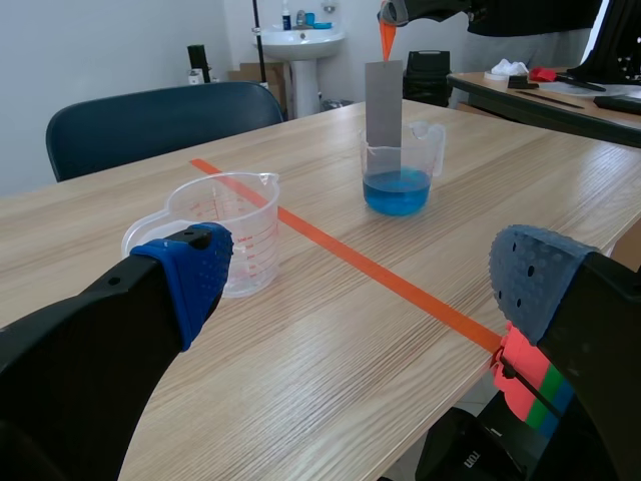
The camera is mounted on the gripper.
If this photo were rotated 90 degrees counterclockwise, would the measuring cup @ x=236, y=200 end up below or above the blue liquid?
Below.
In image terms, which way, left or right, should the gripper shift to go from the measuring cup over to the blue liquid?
Right.
